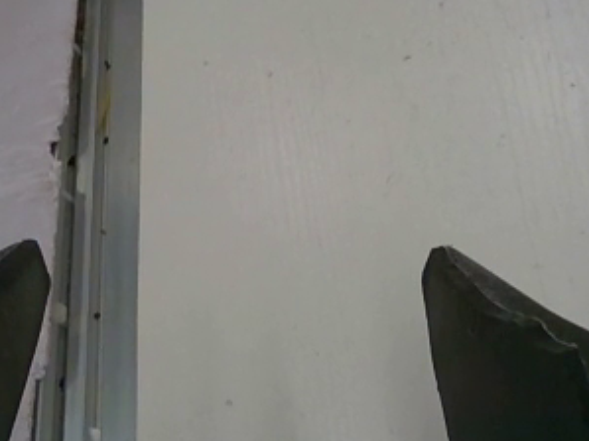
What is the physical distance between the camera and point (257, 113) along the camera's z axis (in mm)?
360

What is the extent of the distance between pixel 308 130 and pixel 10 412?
233 millimetres

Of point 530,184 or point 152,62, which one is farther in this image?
point 152,62

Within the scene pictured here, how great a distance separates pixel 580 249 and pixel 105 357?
19.7cm

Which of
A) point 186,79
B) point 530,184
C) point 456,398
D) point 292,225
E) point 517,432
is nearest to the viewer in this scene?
point 517,432

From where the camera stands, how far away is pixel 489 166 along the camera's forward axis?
1.021 ft

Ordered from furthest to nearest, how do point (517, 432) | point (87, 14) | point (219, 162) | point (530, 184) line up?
point (87, 14) > point (219, 162) > point (530, 184) > point (517, 432)

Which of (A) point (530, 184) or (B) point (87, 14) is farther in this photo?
(B) point (87, 14)

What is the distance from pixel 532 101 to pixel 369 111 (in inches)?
2.70

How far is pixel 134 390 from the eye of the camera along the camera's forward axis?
319mm

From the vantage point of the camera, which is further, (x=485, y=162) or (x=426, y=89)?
(x=426, y=89)

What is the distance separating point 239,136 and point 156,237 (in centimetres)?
6.0

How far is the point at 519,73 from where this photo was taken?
1.066ft

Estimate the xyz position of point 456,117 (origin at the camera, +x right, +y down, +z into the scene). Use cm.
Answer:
(6.8, -4.4, 32.6)

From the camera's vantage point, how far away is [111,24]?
426 mm

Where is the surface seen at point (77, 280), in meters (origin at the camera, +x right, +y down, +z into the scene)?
(-0.101, 0.028, 0.357)

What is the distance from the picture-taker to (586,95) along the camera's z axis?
311 millimetres

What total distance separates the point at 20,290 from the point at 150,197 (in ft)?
0.744

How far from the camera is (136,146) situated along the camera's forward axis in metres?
0.377

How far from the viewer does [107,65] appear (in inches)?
16.25

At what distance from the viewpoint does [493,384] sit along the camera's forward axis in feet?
0.359

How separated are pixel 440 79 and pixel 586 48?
0.060 metres

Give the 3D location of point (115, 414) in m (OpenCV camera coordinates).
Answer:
(-0.074, 0.079, 0.318)
